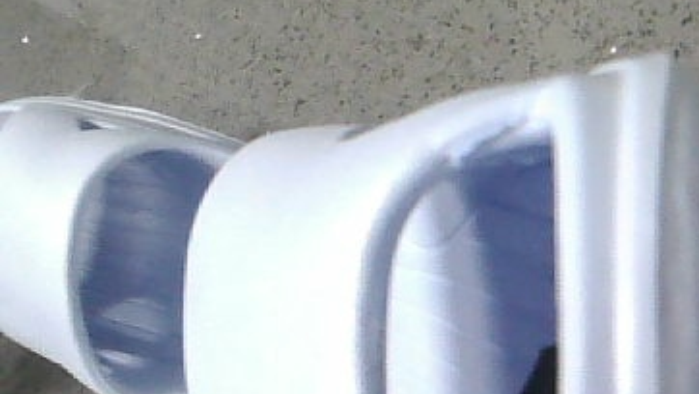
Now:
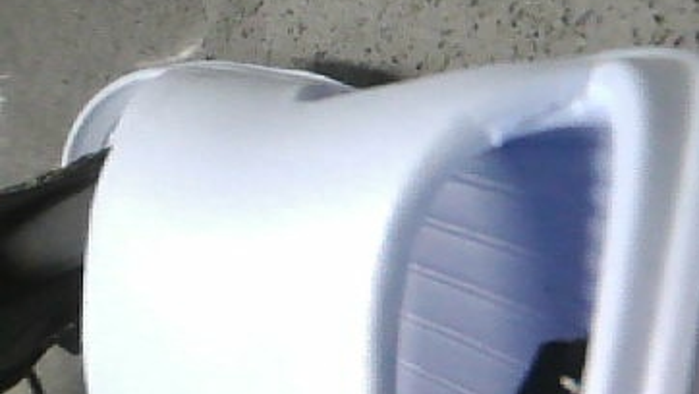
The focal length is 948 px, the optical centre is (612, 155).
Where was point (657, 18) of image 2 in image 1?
hidden
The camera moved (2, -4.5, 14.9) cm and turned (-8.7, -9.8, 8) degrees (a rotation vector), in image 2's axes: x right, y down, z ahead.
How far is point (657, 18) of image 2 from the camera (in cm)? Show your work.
Same point in image 1: hidden, so can't triangulate
Depth ≈ 20.6 cm
